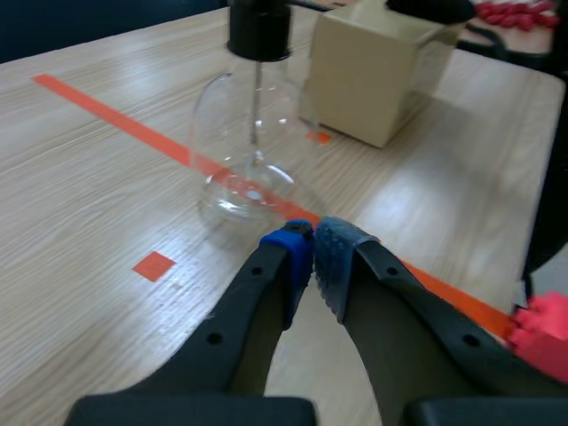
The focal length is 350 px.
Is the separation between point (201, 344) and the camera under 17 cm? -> Yes
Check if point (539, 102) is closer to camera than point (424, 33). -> No
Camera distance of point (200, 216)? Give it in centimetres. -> 26.7
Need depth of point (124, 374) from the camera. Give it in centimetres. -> 18.2
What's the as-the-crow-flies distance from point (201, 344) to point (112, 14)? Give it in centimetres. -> 64.7
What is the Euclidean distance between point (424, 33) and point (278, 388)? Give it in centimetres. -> 30.9
